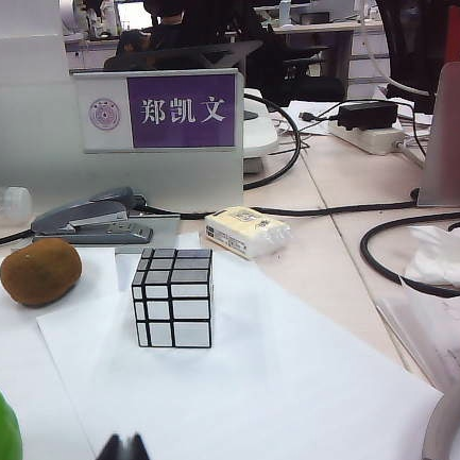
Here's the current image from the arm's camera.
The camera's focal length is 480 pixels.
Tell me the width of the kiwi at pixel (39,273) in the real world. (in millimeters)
Approx. 70 mm.
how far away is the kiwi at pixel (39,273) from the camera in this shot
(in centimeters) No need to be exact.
Approx. 43 cm.
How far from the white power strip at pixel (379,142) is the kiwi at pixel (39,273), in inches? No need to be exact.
Approx. 23 in.
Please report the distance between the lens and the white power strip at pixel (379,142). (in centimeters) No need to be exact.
Approx. 77 cm.
